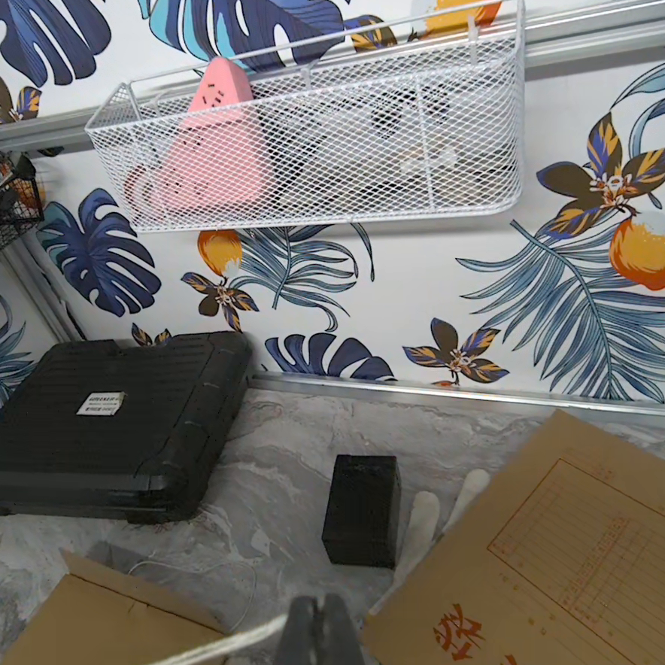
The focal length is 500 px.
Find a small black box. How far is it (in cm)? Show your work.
Pixel: (362, 515)
Edge pixels: (327, 507), (400, 512)
Apparent size = √((400 − 327)² + (512 − 507)²) = 73 px
Physical size ≈ 7.7 cm
Distance = focal length × physical size / apparent size = 500 × 7.7 / 73 = 52.7 cm
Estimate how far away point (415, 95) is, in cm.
36.4
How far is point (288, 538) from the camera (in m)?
0.576
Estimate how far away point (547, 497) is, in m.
0.533
